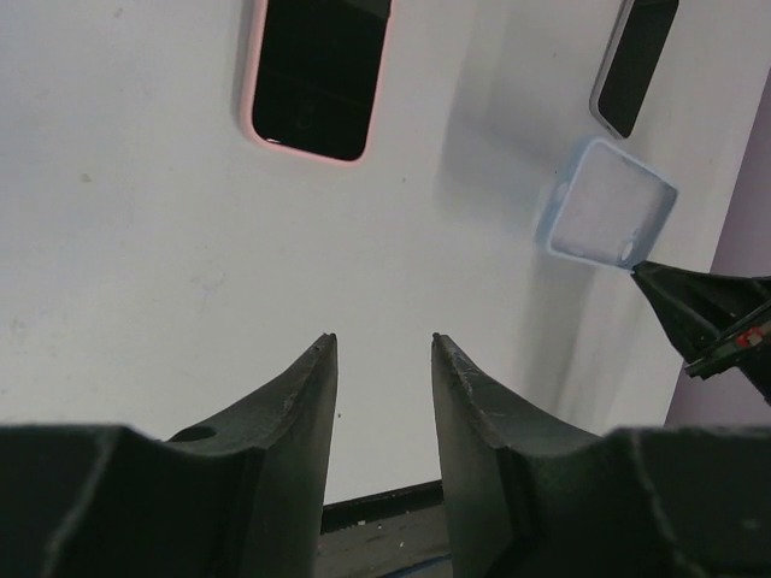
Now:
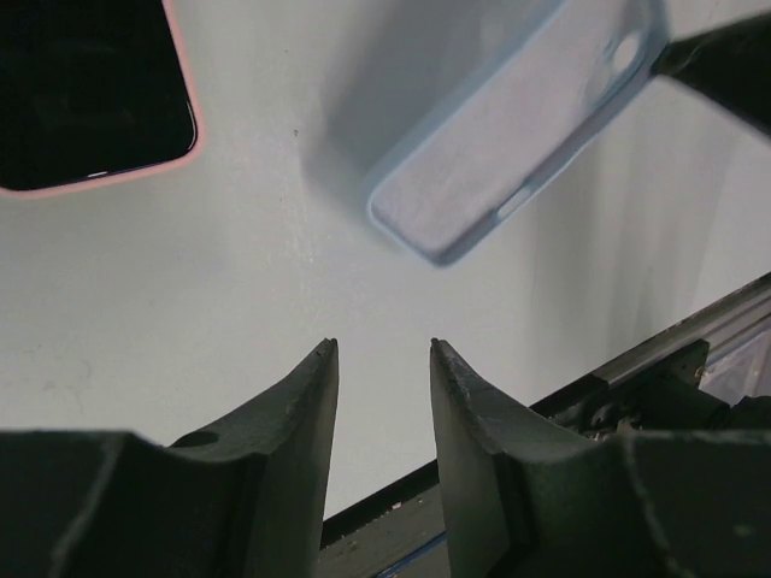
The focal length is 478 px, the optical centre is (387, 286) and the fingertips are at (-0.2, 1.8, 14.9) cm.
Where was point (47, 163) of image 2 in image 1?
[284, 129]
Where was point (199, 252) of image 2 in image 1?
[327, 228]
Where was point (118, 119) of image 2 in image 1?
[327, 123]
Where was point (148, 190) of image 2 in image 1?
[323, 174]
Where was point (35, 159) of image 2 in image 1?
[279, 124]
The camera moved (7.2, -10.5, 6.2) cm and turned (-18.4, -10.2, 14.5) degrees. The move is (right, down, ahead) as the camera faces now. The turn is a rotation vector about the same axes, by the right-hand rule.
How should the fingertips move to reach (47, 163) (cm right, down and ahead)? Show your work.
Same point in image 1: (284, 129)
Lens distortion: small
Without the rotation = (284, 129) rotated by (18.4, 10.2, -14.5) degrees = (299, -31)
Shift in x = 299 - 47 = 252 px
Pixels from centre = 299 - 387 = -88 px
Depth = (focal length * move right - pixels from centre * move ahead) / shift = (478 * 7.2 - (-88) * 6.2) / 252 = (3441.6 - (-545.6)) / 252 = 3987.2 / 252 = 15.8 cm
Right of the camera = (x - centre x) * depth / focal length = (47 - 387) * 15.8 / 478 = -11.2 cm
Down from the camera = (y - centre y) * depth / focal length = (163 - 286) * 15.8 / 478 = -4.1 cm
From the fingertips = (right, down, depth) - fingertips = (-11.2, -4.1, 15.8) - (-0.2, 1.8, 14.9) = (-11.0, -5.9, 0.9) cm
Would closing now pinch that exact spot? no
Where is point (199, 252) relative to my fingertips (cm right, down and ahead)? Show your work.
Same point in image 1: (327, 228)
Lens distortion: small
Without the rotation = (327, 228) rotated by (18.4, 10.2, -14.5) degrees = (376, 71)
Shift in y = 71 - 252 = -181 px
Pixels from centre = 71 - 286 = -215 px
Depth = (focal length * move down - pixels from centre * move ahead) / shift = (478 * (-10.5) - (-215) * 6.2) / (-181) = (-5019 - (-1333)) / (-181) = -3686 / (-181) = 20.4 cm
Right of the camera = (x - centre x) * depth / focal length = (199 - 387) * 20.4 / 478 = -8.0 cm
Down from the camera = (y - centre y) * depth / focal length = (252 - 286) * 20.4 / 478 = -1.5 cm
From the fingertips = (right, down, depth) - fingertips = (-8.0, -1.5, 20.4) - (-0.2, 1.8, 14.9) = (-7.8, -3.3, 5.5) cm
Would closing now pinch that exact spot? no
